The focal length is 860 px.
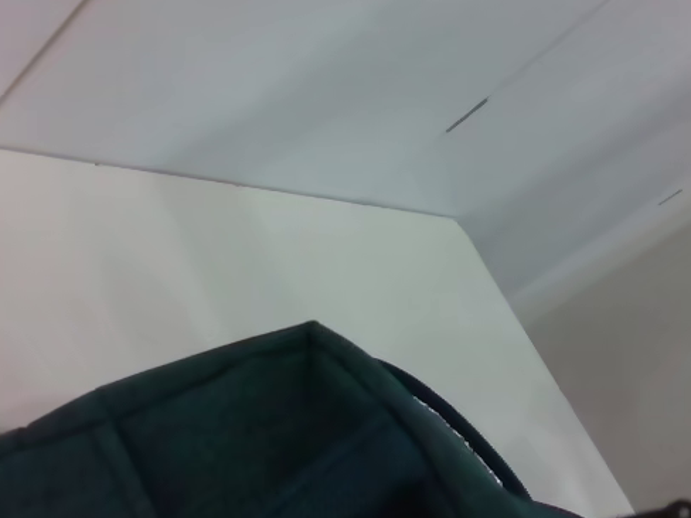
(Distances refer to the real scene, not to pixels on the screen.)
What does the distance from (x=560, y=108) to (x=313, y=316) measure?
33.3 cm

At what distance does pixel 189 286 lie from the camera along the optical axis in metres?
0.529

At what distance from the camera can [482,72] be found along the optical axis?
65.4 centimetres

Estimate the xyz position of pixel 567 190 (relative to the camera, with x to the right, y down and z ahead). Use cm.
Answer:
(26.4, -8.2, 103.1)

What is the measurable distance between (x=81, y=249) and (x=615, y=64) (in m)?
0.503

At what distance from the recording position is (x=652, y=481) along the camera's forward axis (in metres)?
1.603

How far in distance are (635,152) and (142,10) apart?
73.7cm

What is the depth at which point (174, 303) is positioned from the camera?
1.669 ft

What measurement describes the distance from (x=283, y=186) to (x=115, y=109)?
203 mm

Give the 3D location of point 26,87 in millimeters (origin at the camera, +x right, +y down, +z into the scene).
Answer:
(-160, -86, 440)

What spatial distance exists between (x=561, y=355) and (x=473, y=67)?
1.116 m

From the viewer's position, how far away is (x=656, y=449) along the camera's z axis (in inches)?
62.76

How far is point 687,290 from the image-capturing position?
1.548 meters

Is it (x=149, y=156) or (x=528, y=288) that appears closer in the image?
(x=149, y=156)

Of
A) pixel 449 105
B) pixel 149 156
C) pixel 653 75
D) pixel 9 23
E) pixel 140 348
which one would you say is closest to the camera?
pixel 9 23

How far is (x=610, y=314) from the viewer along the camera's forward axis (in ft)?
5.280

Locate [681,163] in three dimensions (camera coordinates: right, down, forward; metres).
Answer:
(0.451, -0.128, 1.162)

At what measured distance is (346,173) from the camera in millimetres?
705

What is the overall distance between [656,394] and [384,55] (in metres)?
1.216

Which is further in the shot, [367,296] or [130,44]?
[367,296]

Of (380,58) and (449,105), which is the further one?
(449,105)

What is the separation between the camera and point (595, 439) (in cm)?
164.4

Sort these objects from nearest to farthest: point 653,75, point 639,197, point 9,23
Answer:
1. point 9,23
2. point 653,75
3. point 639,197
